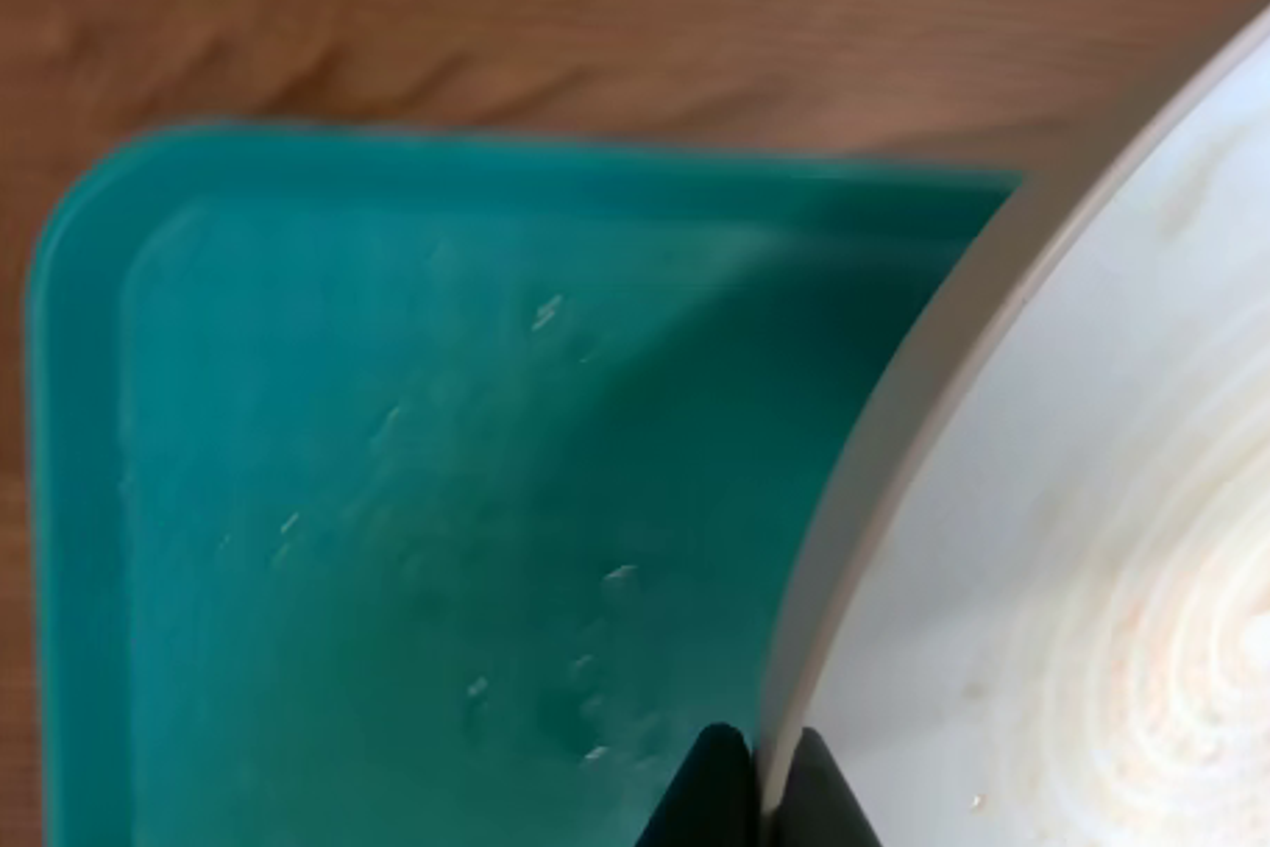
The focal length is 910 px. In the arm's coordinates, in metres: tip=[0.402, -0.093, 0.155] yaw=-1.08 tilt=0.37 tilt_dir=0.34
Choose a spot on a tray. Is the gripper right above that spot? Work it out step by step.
Tray: at (455, 377)
Going straight down, the gripper lands at: (721, 520)
Error right in the picture ≈ -0.071 m
Error up in the picture ≈ 0.038 m
Picture right, in the arm's axes = (cos(yaw), sin(yaw)) = (cos(-1.08), sin(-1.08)) = (0.471, -0.882)
Picture up, in the arm's axes = (-sin(yaw), cos(yaw)) = (0.882, 0.471)
Move = error right * picture right + error up * picture up = -0.071 * (0.471, -0.882) + 0.038 * (0.882, 0.471) = (0.000, 0.081) m
Target = tip + move = (0.402, -0.093) + (0.000, 0.081) = (0.402, -0.012) m
Length of the move = sqrt(0.000^2 + 0.081^2) = 0.081 m
Lined up (within 0.02 m)? 0.081 >= 0.02, so no
